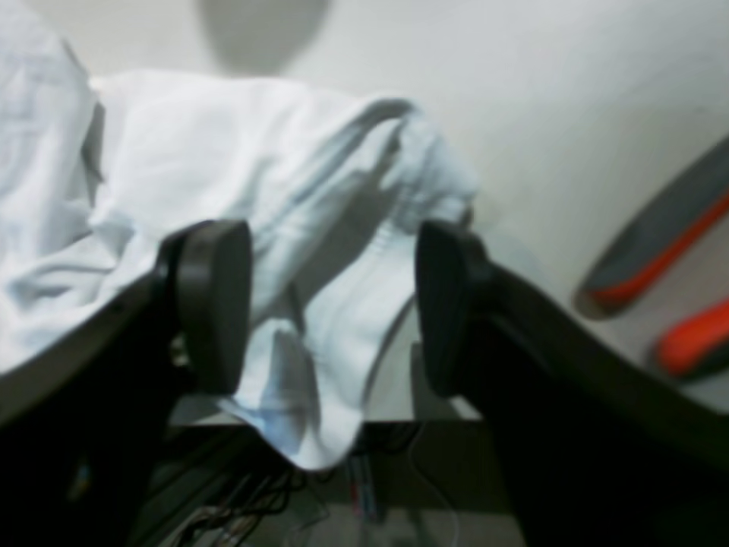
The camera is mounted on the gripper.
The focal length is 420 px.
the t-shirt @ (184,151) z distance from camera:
0.17 m
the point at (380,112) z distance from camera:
0.13 m
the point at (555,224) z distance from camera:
0.18 m
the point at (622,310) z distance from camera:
0.17 m
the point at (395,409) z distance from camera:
0.20 m
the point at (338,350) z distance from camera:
0.19 m
